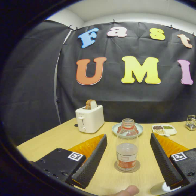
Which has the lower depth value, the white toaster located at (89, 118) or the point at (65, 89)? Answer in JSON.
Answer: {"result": "white toaster located at (89, 118)"}
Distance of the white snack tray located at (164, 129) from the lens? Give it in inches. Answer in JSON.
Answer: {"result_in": 15.6}
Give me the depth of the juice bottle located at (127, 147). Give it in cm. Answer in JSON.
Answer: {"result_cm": 15.7}
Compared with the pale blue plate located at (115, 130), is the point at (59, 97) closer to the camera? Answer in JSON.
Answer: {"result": false}
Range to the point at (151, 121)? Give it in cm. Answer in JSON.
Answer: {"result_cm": 62.2}
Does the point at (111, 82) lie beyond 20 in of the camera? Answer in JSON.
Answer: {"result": true}
